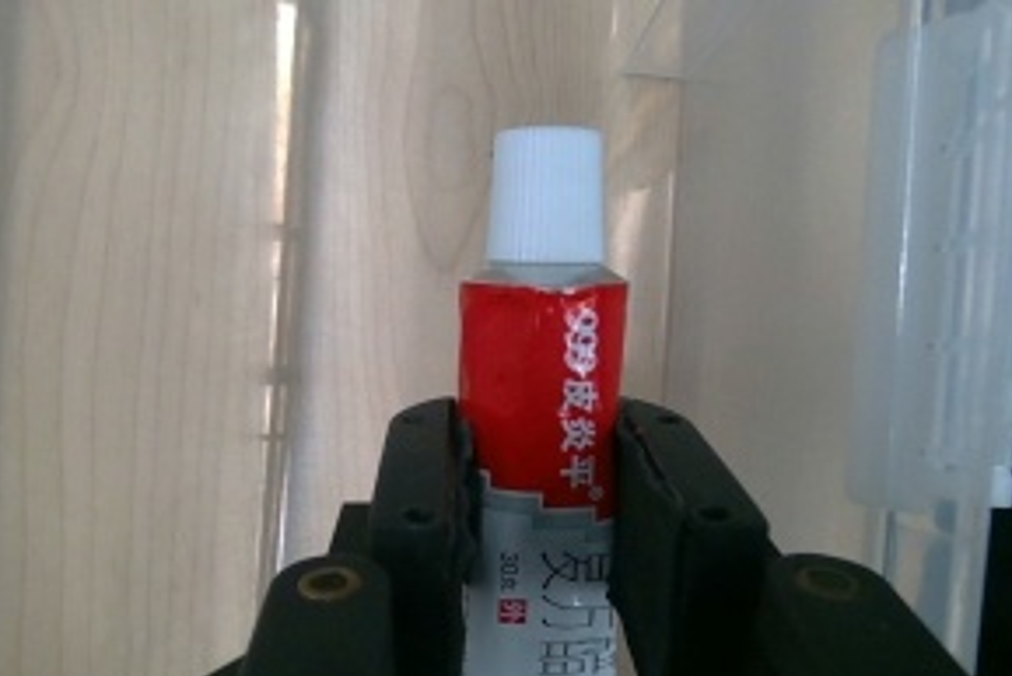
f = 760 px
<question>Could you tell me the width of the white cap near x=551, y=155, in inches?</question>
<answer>0.5 in</answer>
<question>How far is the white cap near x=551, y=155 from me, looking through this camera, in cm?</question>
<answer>9.7 cm</answer>
